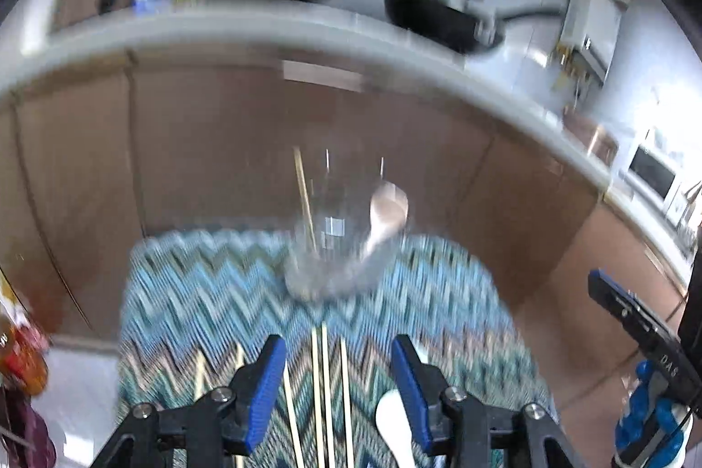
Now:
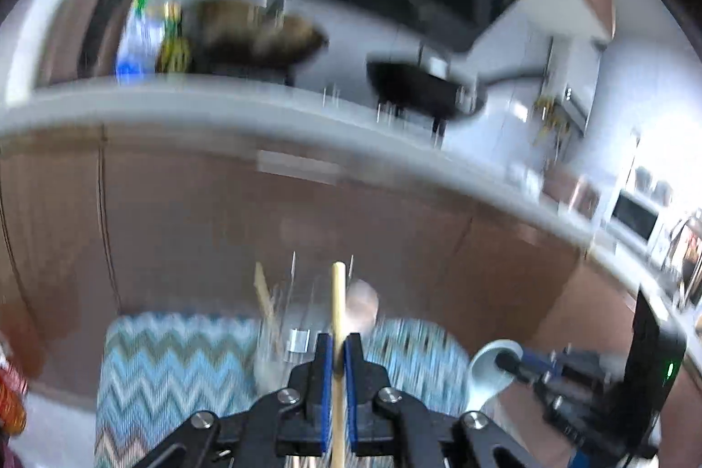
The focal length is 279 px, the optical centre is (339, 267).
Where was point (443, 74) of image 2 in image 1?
[461, 7]
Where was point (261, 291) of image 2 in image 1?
[300, 176]
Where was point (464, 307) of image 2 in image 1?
[486, 229]
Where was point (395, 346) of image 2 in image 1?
[422, 257]
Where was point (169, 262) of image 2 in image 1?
[197, 175]
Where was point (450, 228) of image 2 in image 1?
[473, 145]
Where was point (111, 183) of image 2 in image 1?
[138, 104]
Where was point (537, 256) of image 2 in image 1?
[557, 187]
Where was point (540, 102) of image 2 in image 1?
[559, 49]
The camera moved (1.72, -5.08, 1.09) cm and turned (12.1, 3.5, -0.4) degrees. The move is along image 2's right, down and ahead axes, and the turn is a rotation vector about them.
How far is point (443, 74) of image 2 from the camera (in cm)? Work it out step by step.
Same point in image 1: (461, 7)
Lens distortion: too large to triangulate
Depth by eye ≈ 43.7 cm
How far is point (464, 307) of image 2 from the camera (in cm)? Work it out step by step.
Same point in image 1: (486, 229)
Lens distortion: too large to triangulate
Depth by eye ≈ 57.9 cm
